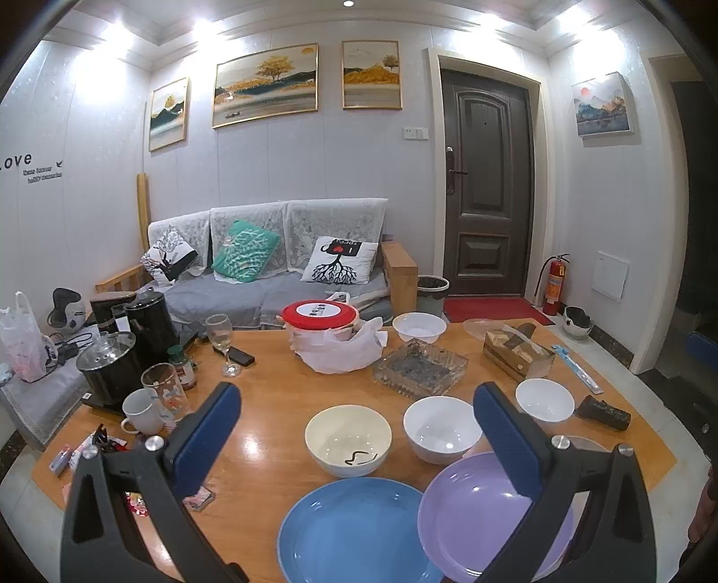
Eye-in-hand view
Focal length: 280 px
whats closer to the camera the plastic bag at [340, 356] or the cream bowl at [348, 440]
cream bowl
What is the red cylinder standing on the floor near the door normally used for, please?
Putting out fires
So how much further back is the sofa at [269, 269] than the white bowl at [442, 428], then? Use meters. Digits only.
1.331
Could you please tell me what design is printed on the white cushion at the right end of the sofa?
A black tree with roots
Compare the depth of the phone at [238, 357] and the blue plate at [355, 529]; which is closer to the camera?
blue plate
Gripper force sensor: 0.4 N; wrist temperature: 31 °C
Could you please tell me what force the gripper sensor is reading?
0.4 N
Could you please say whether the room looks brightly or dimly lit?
Brightly lit
